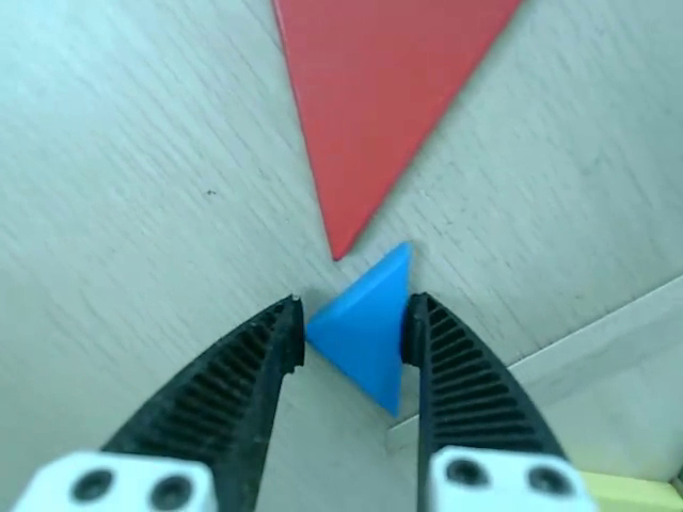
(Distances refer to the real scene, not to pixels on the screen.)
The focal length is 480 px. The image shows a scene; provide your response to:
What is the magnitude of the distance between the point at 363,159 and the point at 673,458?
4.92 inches

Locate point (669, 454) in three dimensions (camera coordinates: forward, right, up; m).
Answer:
(0.138, 0.096, -0.058)

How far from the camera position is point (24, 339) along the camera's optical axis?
130mm

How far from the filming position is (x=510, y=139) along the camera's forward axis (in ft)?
0.356

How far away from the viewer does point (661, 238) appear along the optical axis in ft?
0.381

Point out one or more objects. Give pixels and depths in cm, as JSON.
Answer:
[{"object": "small blue triangle", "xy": [363, 342], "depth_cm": 11.9}]

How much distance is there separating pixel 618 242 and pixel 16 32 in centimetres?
14.4

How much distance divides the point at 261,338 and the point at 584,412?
0.091 meters

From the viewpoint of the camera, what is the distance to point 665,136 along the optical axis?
10.8 cm

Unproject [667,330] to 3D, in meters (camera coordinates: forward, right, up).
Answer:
(0.124, 0.085, -0.020)

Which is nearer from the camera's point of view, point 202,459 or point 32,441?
point 202,459

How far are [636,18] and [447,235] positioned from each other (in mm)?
59

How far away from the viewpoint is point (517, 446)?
82 millimetres

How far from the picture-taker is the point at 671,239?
0.381ft

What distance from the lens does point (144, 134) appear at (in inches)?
4.33

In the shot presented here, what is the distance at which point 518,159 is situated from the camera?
0.361 feet

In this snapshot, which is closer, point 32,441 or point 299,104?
point 299,104

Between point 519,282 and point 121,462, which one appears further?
point 519,282
